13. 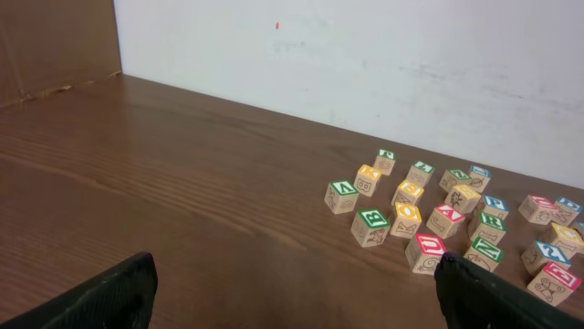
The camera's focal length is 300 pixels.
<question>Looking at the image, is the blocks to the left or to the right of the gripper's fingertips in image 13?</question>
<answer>Right</answer>
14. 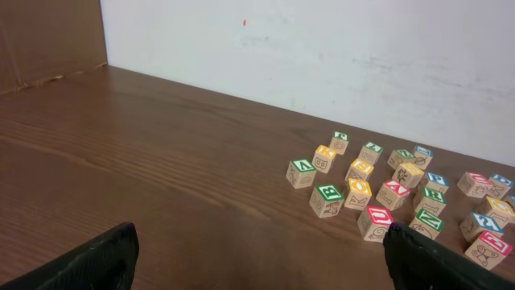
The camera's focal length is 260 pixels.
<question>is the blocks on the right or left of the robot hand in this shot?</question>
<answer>Right</answer>
